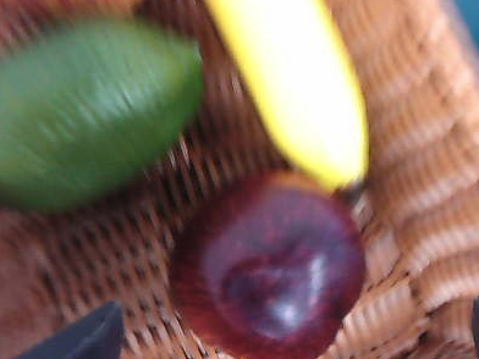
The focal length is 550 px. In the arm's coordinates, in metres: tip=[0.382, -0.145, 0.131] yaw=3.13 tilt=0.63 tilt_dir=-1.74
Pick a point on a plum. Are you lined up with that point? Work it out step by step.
Plum: at (269, 270)
Going straight down, the gripper lands at: (290, 318)
Error right in the picture ≈ -0.006 m
Error up in the picture ≈ 0.014 m
Picture right, in the arm's axes = (cos(yaw), sin(yaw)) = (cos(3.13), sin(3.13)) = (-1.000, 0.012)
Picture up, in the arm's axes = (-sin(yaw), cos(yaw)) = (-0.012, -1.000)
Move = error right × picture right + error up × picture up = -0.006 × (-1.000, 0.012) + 0.014 × (-0.012, -1.000) = (0.006, -0.014) m
Goal = tip + move = (0.382, -0.145) + (0.006, -0.014) = (0.388, -0.159) m
Length of the move = √(0.006² + (-0.014)²) = 0.015 m
Lined up (within 0.02 m)? 0.015 < 0.02, so yes
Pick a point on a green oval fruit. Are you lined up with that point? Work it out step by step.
Green oval fruit: at (72, 112)
Going straight down, the gripper lands at: (290, 318)
Error right in the picture ≈ -0.065 m
Error up in the picture ≈ 0.060 m
Picture right, in the arm's axes = (cos(yaw), sin(yaw)) = (cos(3.13), sin(3.13)) = (-1.000, 0.012)
Picture up, in the arm's axes = (-sin(yaw), cos(yaw)) = (-0.012, -1.000)
Move = error right × picture right + error up × picture up = -0.065 × (-1.000, 0.012) + 0.060 × (-0.012, -1.000) = (0.064, -0.061) m
Goal = tip + move = (0.382, -0.145) + (0.064, -0.061) = (0.446, -0.206) m
Length of the move = √(0.064² + (-0.061)²) = 0.088 m
Lined up (within 0.02 m)? 0.088 ≥ 0.02, so no
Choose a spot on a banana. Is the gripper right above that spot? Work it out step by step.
Banana: at (273, 23)
Going straight down, the gripper lands at: (290, 318)
Error right in the picture ≈ -0.004 m
Error up in the picture ≈ 0.100 m
Picture right, in the arm's axes = (cos(yaw), sin(yaw)) = (cos(3.13), sin(3.13)) = (-1.000, 0.012)
Picture up, in the arm's axes = (-sin(yaw), cos(yaw)) = (-0.012, -1.000)
Move = error right × picture right + error up × picture up = -0.004 × (-1.000, 0.012) + 0.100 × (-0.012, -1.000) = (0.003, -0.100) m
Goal = tip + move = (0.382, -0.145) + (0.003, -0.100) = (0.385, -0.245) m
Length of the move = √(0.003² + (-0.100)²) = 0.100 m
Lined up (within 0.02 m)? 0.100 ≥ 0.02, so no
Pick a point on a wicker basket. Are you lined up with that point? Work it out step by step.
Wicker basket: at (438, 194)
Going straight down, the gripper lands at: (290, 318)
Error right in the picture ≈ 0.056 m
Error up in the picture ≈ 0.044 m
Picture right, in the arm's axes = (cos(yaw), sin(yaw)) = (cos(3.13), sin(3.13)) = (-1.000, 0.012)
Picture up, in the arm's axes = (-sin(yaw), cos(yaw)) = (-0.012, -1.000)
Move = error right × picture right + error up × picture up = 0.056 × (-1.000, 0.012) + 0.044 × (-0.012, -1.000) = (-0.057, -0.043) m
Goal = tip + move = (0.382, -0.145) + (-0.057, -0.043) = (0.325, -0.188) m
Length of the move = √((-0.057)² + (-0.043)²) = 0.071 m
Lined up (within 0.02 m)? 0.071 ≥ 0.02, so no
